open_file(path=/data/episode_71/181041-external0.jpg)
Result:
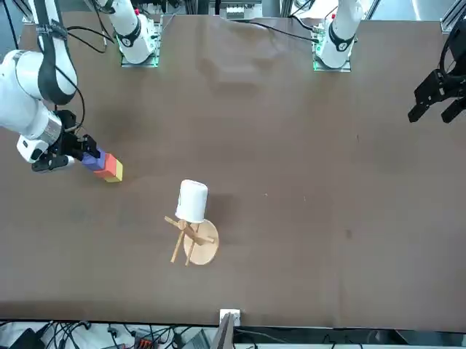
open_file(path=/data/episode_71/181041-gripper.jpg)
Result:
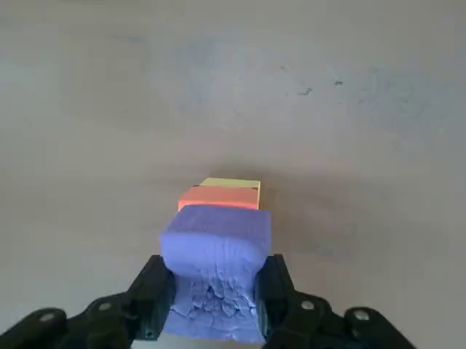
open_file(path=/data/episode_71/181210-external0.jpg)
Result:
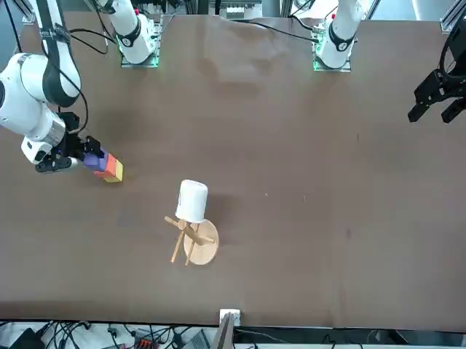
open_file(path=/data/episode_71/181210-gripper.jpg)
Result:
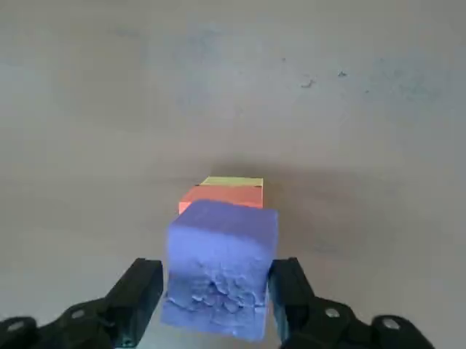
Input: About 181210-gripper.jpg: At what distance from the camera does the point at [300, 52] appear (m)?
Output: Close to 0.289 m.
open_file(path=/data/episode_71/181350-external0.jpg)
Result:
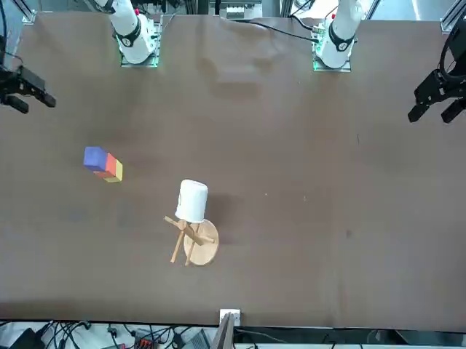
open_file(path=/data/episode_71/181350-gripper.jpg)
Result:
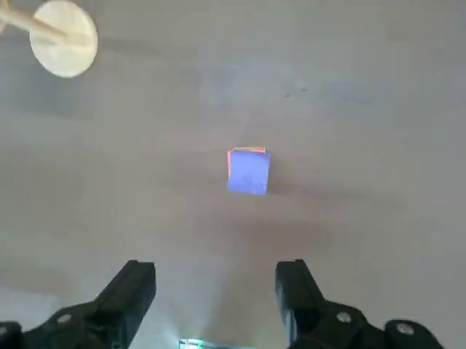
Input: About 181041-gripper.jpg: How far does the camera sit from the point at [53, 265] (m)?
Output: Its depth is about 0.375 m.
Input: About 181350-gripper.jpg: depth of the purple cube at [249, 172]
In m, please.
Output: 0.420 m from the camera.
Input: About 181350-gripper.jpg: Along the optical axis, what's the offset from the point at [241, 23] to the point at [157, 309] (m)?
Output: By about 0.139 m.
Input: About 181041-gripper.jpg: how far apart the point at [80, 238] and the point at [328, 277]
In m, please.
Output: Somewhere around 0.317 m.
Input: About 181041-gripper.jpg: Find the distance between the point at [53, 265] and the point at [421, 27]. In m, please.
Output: Looks like 0.521 m.
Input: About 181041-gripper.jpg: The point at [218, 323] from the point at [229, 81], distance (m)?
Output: It comes to 0.252 m.
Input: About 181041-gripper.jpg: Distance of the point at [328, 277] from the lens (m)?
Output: 0.337 m, roughly.
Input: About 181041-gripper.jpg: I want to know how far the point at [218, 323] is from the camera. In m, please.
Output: It's 0.132 m away.
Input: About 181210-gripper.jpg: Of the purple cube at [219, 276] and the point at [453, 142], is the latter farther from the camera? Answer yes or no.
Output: Yes
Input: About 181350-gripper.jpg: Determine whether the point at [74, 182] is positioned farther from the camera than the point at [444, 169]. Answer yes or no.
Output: Yes
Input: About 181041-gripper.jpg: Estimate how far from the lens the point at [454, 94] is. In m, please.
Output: Looks like 0.291 m.
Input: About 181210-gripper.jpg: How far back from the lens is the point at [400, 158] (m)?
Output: The depth is 0.297 m.
